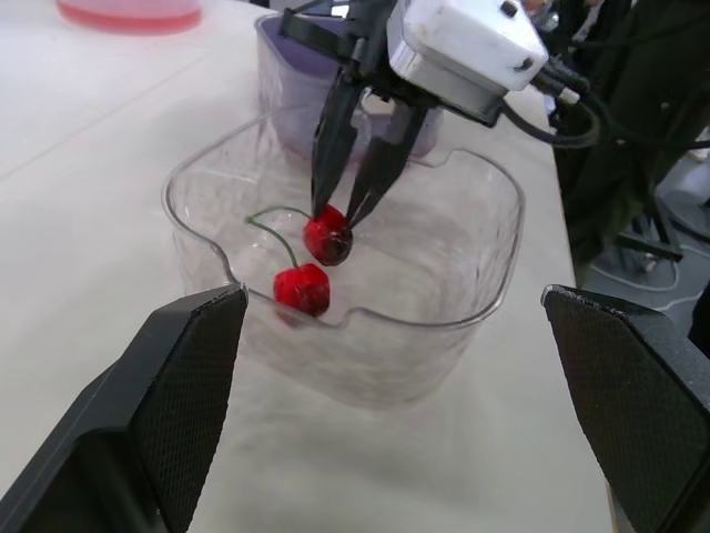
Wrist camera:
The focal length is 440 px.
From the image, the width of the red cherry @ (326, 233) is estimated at 3.1 centimeters.
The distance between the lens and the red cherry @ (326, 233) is 26.0 centimeters.
